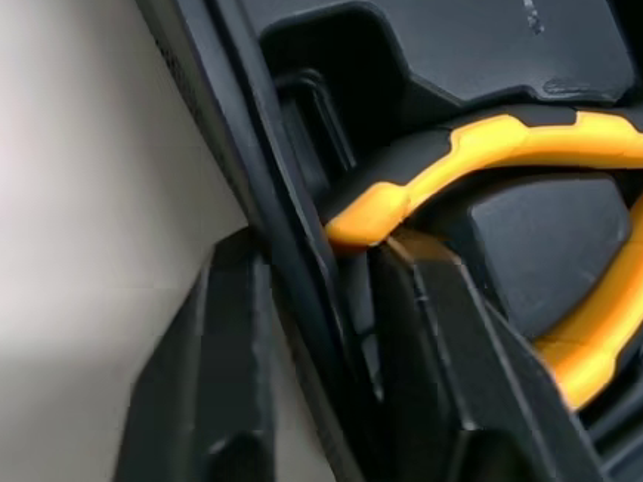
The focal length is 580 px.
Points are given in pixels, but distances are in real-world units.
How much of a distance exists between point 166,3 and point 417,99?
0.136 ft

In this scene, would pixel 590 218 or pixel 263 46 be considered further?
pixel 590 218

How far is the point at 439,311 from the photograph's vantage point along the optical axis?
0.068 metres

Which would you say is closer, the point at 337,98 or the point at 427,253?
the point at 427,253

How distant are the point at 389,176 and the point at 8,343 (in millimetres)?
65

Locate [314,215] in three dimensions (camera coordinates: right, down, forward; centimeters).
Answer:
(-0.1, -0.4, 8.0)

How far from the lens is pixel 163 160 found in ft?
0.322

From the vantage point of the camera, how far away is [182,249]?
98mm

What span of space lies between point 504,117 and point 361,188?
3.0cm

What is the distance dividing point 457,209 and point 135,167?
5.4 centimetres

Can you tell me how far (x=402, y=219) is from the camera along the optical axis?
3.45 inches

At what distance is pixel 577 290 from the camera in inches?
4.24

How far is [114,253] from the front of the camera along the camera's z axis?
9.5 cm

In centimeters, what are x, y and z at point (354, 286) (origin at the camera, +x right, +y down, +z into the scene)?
(0.5, 0.7, 8.7)

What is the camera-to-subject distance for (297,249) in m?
0.079

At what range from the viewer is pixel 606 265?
0.111 metres

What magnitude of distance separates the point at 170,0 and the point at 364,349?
0.055 m

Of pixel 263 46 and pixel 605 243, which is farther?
pixel 605 243

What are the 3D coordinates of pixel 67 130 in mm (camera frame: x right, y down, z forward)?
(-43, -19, 95)

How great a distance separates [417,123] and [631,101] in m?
0.050

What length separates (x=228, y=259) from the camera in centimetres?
7.8
